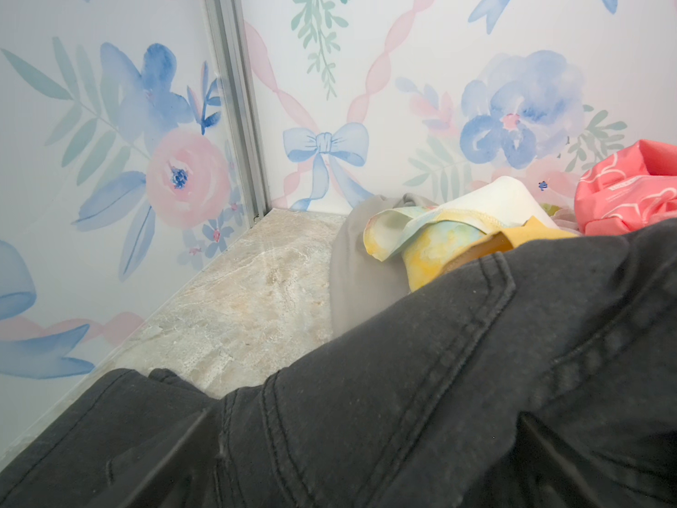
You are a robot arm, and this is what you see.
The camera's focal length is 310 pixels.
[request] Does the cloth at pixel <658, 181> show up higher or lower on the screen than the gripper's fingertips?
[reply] higher
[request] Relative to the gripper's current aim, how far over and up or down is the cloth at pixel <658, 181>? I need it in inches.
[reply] 9.2 in to the right and 1.0 in up
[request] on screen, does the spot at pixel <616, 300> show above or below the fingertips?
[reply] above
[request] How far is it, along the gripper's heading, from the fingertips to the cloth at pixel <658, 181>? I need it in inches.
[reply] approx. 6.8 in
